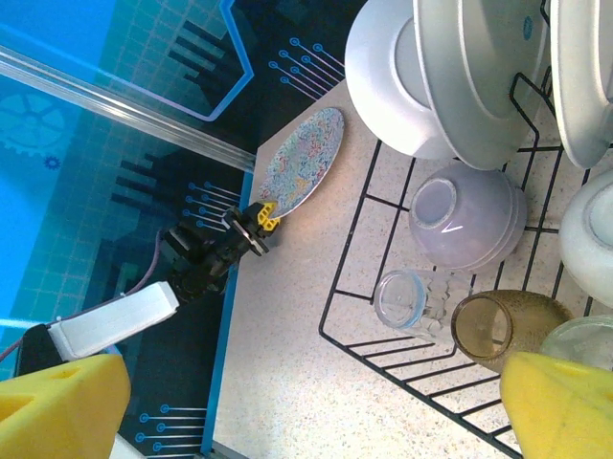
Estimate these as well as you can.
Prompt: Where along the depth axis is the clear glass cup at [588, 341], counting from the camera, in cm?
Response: approx. 19.1 cm

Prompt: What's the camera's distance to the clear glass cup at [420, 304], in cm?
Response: approx. 33.0 cm

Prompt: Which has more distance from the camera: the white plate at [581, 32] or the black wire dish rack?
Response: the black wire dish rack

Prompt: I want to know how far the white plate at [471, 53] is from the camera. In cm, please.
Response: approx. 27.0 cm

